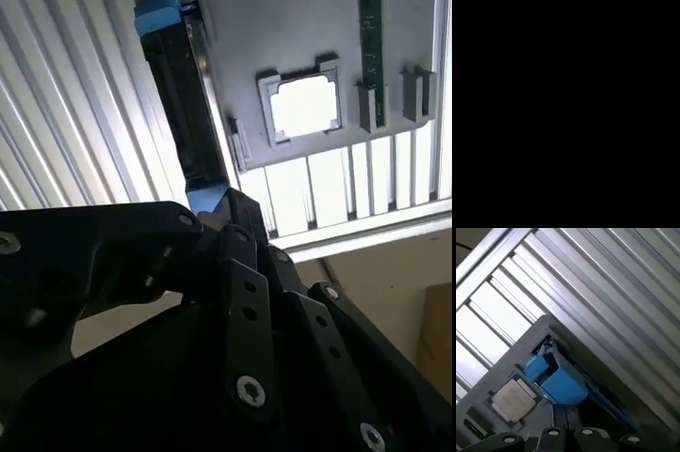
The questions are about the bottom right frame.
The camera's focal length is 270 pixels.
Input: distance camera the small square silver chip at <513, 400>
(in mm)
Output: 319
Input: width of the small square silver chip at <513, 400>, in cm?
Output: 4.9
